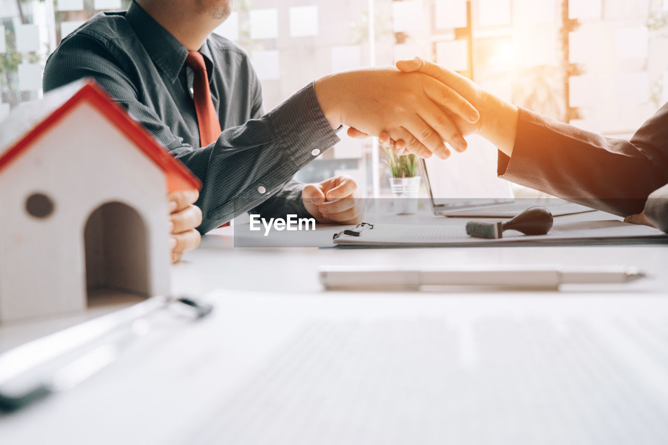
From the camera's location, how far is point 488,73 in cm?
298

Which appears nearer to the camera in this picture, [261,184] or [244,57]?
[261,184]

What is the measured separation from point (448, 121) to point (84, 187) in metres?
0.71

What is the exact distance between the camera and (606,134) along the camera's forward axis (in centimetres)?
289

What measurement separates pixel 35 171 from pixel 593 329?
415 millimetres

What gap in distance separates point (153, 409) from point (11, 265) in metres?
0.20

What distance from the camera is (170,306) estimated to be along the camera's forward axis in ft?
1.28

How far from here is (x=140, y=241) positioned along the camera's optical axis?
402 millimetres

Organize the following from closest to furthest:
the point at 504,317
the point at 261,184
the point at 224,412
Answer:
1. the point at 224,412
2. the point at 504,317
3. the point at 261,184

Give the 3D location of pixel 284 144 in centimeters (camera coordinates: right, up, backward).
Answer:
(-9, 14, -81)

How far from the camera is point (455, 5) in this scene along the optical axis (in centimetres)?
294

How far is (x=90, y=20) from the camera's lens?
42.8 inches

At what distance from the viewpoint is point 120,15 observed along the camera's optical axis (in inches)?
46.3

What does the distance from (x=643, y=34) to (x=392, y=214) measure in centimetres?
249

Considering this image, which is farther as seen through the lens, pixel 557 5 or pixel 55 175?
pixel 557 5

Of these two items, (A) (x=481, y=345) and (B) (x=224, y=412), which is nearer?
(B) (x=224, y=412)

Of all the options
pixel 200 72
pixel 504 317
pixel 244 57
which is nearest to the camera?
pixel 504 317

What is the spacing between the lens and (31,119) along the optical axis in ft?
1.16

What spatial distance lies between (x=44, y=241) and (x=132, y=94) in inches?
29.1

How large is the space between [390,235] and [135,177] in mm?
474

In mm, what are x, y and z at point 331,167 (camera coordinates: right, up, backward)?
(-17, 411, -3352)

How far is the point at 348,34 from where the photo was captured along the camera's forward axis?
312 cm

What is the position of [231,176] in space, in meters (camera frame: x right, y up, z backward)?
(-0.19, 0.09, -0.84)
